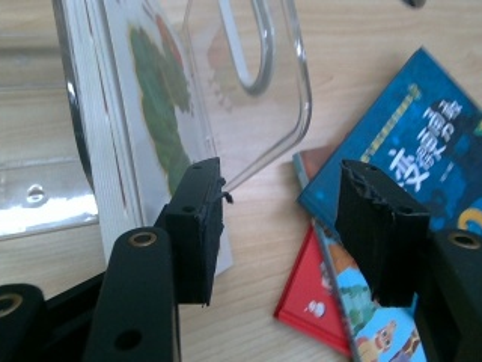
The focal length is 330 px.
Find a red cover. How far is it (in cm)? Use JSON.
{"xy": [308, 309], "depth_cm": 23.9}
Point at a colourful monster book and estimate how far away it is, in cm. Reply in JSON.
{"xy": [425, 134], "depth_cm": 29.4}
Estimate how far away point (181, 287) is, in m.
0.08
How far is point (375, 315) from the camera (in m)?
0.24
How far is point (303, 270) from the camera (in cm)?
24.5
